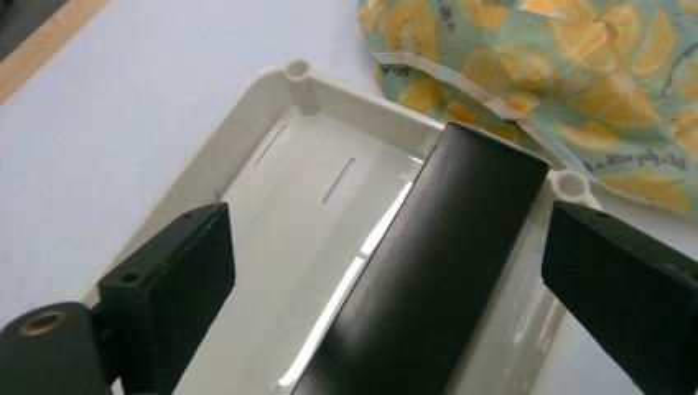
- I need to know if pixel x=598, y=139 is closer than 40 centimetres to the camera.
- Yes
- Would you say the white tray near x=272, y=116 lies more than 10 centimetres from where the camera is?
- Yes
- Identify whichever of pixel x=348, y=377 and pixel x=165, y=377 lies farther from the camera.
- Pixel x=348, y=377
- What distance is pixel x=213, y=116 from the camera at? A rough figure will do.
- Approx. 26 centimetres
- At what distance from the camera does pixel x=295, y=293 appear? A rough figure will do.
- Approx. 20 centimetres
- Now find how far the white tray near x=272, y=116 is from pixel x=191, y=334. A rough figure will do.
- Approx. 19 centimetres
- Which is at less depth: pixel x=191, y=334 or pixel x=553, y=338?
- Pixel x=191, y=334
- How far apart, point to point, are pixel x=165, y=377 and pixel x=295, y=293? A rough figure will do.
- Approx. 14 centimetres
